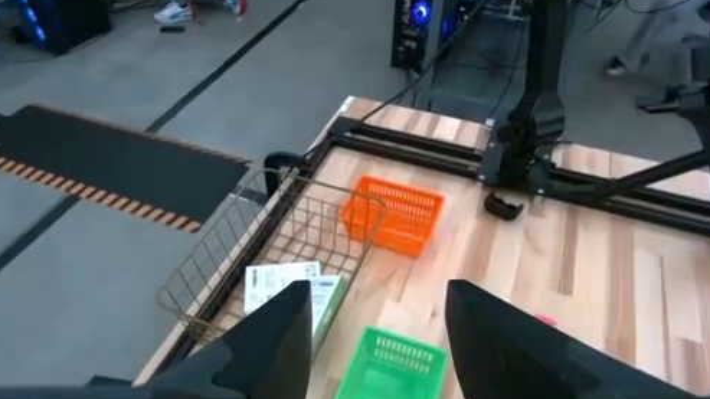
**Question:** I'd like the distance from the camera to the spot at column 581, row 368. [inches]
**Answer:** 2.5 inches

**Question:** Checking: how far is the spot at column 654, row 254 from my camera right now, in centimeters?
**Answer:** 79.0 centimeters

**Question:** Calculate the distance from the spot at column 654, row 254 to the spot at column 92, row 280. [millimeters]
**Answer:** 1756 millimeters

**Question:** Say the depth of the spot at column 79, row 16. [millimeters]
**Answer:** 3039 millimeters

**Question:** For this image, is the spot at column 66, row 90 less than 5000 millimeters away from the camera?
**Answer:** yep

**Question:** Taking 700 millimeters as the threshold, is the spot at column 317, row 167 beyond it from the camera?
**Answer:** yep

